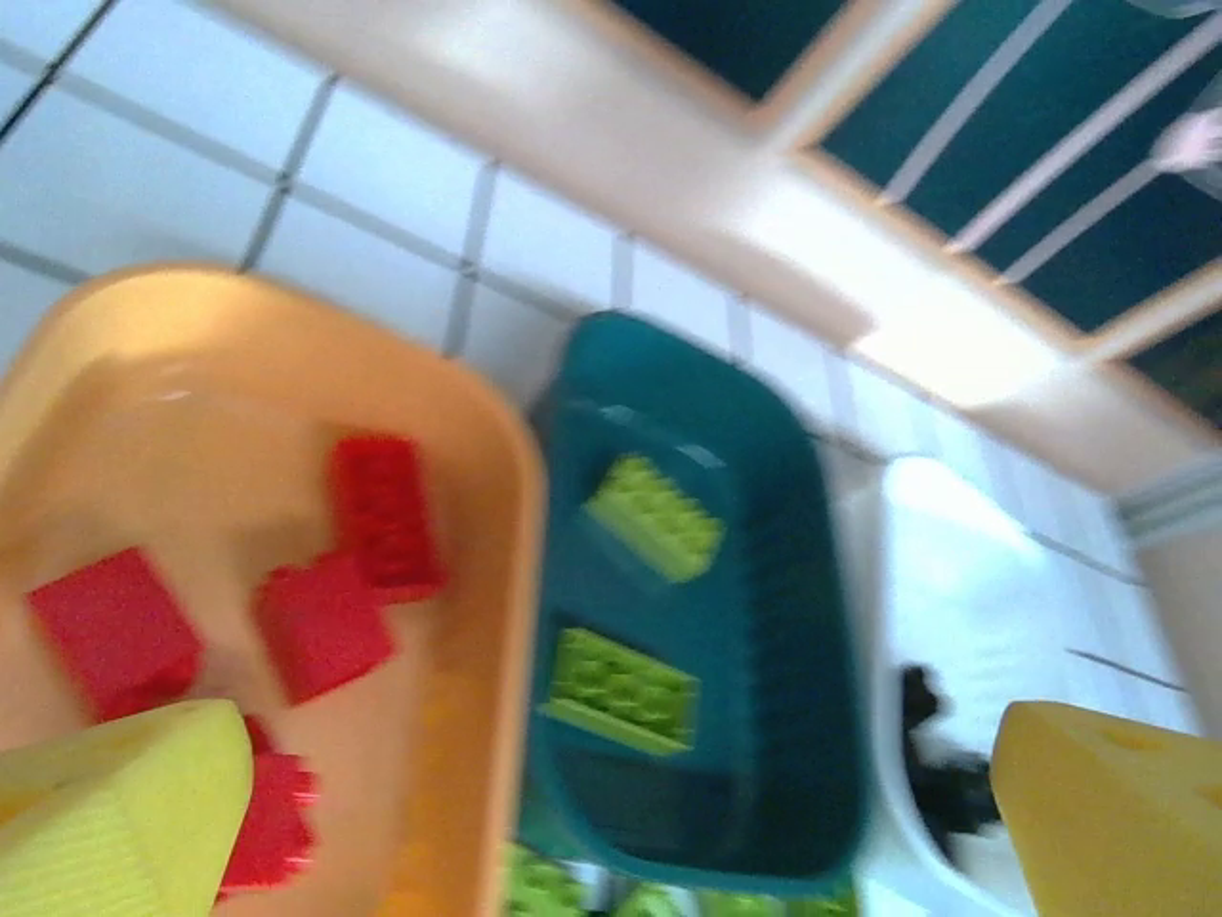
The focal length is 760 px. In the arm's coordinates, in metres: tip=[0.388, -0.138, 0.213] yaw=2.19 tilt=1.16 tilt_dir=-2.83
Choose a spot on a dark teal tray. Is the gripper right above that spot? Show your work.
Dark teal tray: at (802, 631)
Going straight down, the gripper lands at: (295, 863)
Offset right in the picture ≈ 0.218 m
Offset up in the picture ≈ 0.116 m
Picture right, in the arm's axes = (cos(yaw), sin(yaw)) = (cos(2.19), sin(2.19)) = (-0.580, 0.814)
Picture up, in the arm's axes = (-sin(yaw), cos(yaw)) = (-0.814, -0.580)
Move = offset right × picture right + offset up × picture up = 0.218 × (-0.580, 0.814) + 0.116 × (-0.814, -0.580) = (-0.221, 0.110) m
Goal = tip + move = (0.388, -0.138) + (-0.221, 0.110) = (0.167, -0.028) m
Distance to move = √((-0.221)² + 0.110²) = 0.247 m
Lined up (within 0.02 m)? 0.247 ≥ 0.02, so no
